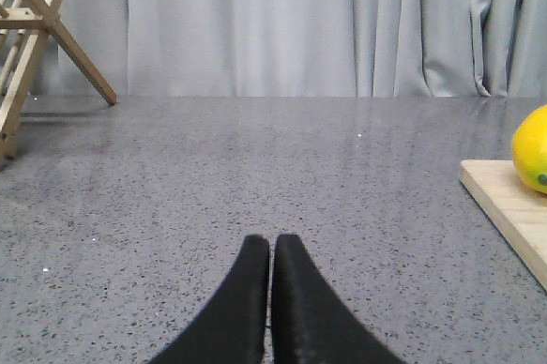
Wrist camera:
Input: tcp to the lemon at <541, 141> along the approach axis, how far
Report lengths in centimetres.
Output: Around 20.4 cm
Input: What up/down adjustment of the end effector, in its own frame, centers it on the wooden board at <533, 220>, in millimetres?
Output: 89 mm down
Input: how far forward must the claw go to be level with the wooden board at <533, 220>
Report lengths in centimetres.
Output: Around 16.9 cm
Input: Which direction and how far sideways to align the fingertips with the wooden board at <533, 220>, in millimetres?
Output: 175 mm to the right
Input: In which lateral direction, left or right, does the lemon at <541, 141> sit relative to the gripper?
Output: Right
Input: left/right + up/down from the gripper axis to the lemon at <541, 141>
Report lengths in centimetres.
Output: 19.1 cm to the right; 4.6 cm down
